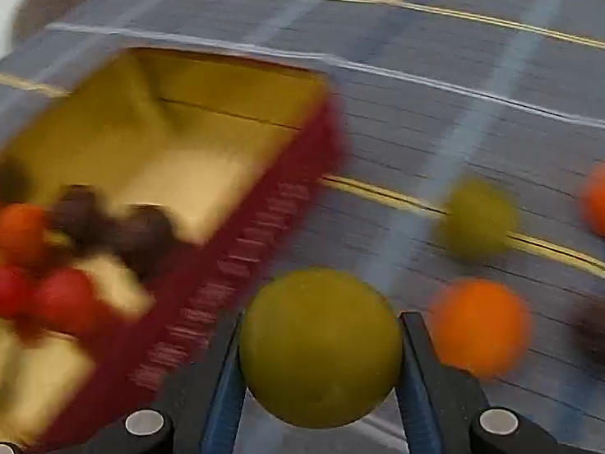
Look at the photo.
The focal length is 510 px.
depth to the yellow-green fruit at x=320, y=337 ... 96mm
depth to the orange fruit at x=479, y=322 ... 171mm
width (the yellow-green fruit at x=320, y=337) ... 34mm
